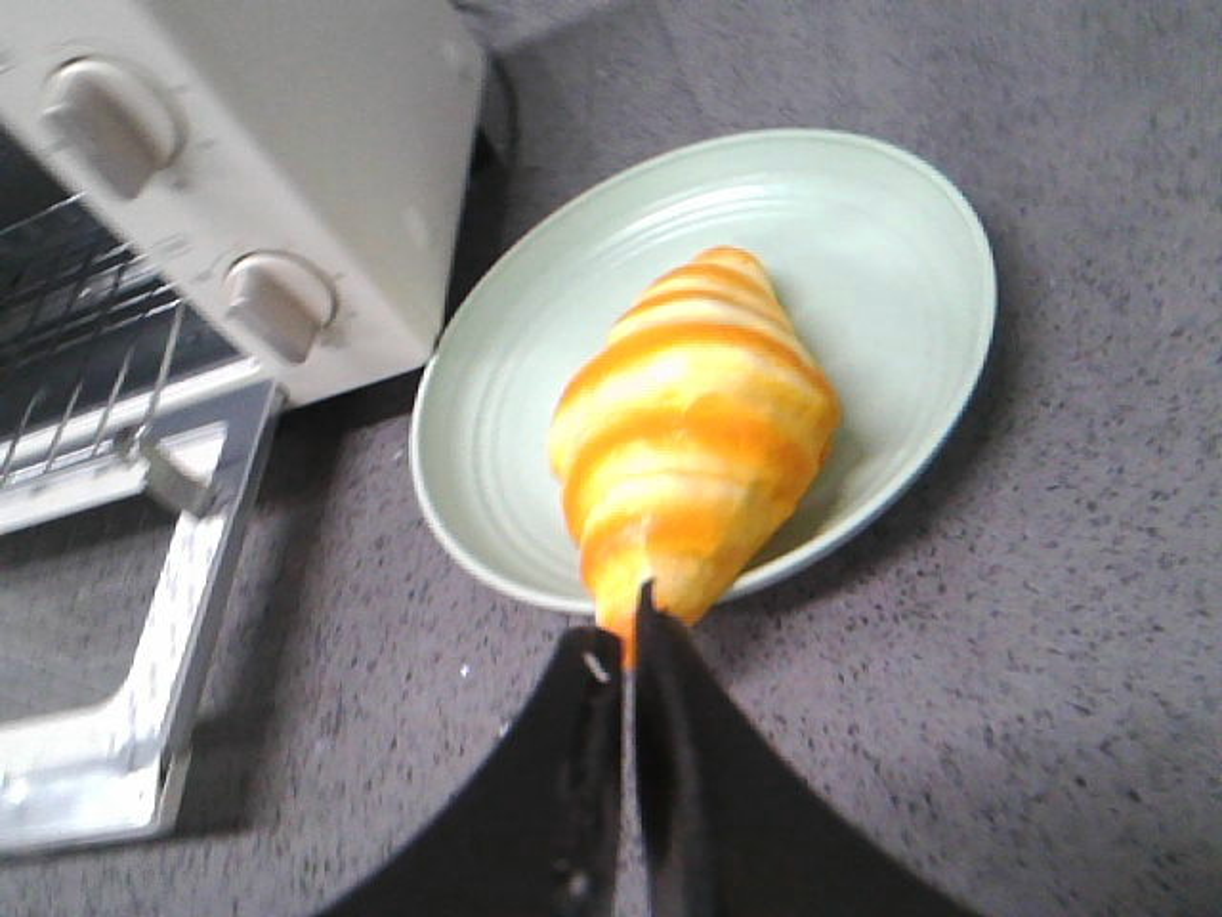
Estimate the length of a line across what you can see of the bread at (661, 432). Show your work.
True size ≈ 7.0 cm
Edges: (583, 365), (777, 532)
Size in pixels = sqrt((777 - 583)^2 + (532 - 365)^2) = 256 px
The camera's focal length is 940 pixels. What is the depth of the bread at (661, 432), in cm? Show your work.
Depth = focal length * true size / size in pixels = 940 * 7.0 / 256 = 25.7 cm
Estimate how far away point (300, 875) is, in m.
0.28
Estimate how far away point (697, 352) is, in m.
0.24
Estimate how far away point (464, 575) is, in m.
0.32
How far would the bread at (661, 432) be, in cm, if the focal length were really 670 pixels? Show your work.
Depth = focal length * true size / size in pixels = 670 * 7.0 / 256 = 18.3 cm
